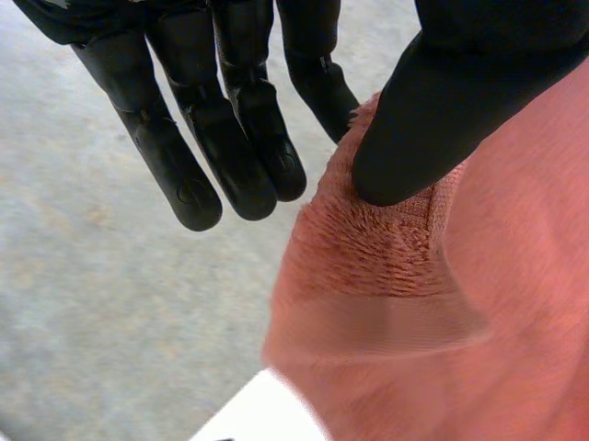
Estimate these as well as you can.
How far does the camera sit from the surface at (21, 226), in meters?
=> 0.579 m
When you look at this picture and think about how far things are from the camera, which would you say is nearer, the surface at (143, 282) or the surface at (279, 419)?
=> The surface at (279, 419)
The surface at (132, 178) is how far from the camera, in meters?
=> 0.628 m
